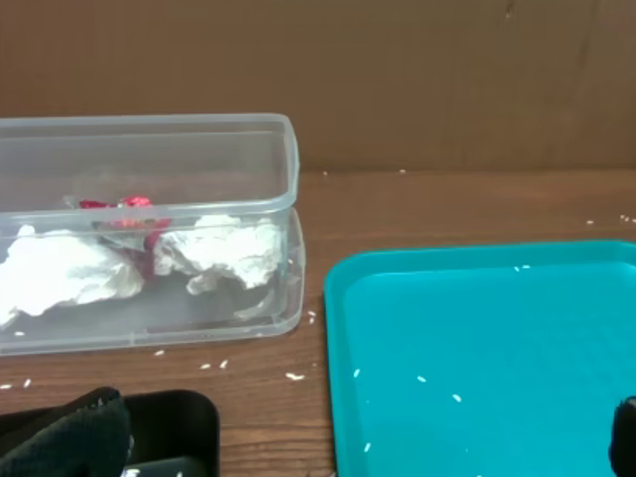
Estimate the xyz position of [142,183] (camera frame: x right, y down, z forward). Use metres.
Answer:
(-0.160, -0.051, 0.487)

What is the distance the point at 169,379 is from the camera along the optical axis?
0.332 meters

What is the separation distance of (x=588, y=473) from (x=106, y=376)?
0.292 metres

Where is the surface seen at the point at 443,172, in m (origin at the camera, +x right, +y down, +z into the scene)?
(0.157, -0.082, 0.617)

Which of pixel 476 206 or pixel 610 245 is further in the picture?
pixel 476 206

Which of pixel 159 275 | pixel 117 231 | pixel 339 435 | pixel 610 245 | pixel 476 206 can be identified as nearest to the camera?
pixel 339 435

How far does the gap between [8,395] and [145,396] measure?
0.120 meters

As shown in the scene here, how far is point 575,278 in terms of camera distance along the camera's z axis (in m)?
0.406

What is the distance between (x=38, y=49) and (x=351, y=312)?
435 millimetres

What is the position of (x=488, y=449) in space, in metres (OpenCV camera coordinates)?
(0.095, 0.117, 0.271)

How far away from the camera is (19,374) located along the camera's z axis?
0.341 meters

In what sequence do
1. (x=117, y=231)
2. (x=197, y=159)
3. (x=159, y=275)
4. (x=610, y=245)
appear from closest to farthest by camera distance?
(x=117, y=231) < (x=159, y=275) < (x=610, y=245) < (x=197, y=159)

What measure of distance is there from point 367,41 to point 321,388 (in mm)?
384

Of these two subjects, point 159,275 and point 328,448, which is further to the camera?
point 159,275

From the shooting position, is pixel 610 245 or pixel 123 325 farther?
pixel 610 245

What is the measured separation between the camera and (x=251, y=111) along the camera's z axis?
58.4 cm

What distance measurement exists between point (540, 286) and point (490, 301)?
0.166 ft

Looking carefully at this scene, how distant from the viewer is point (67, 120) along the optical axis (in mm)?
457

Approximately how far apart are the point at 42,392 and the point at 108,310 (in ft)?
0.198

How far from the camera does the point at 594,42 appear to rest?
0.545 metres

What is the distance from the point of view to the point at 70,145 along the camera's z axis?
0.464 meters

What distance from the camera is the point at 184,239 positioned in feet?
1.054

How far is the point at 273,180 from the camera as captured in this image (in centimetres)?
49.1
